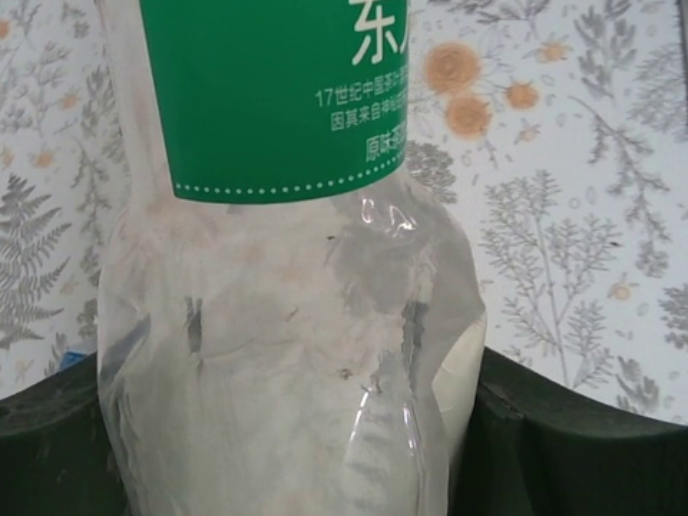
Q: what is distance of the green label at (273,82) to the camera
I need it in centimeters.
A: 6.3 centimeters
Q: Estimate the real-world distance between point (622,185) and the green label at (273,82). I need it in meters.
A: 0.360 meters
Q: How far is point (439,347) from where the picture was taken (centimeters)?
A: 8.4 centimeters
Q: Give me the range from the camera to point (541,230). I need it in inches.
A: 14.8 inches
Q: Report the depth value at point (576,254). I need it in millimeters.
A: 367 millimeters
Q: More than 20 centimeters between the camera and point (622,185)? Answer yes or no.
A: yes
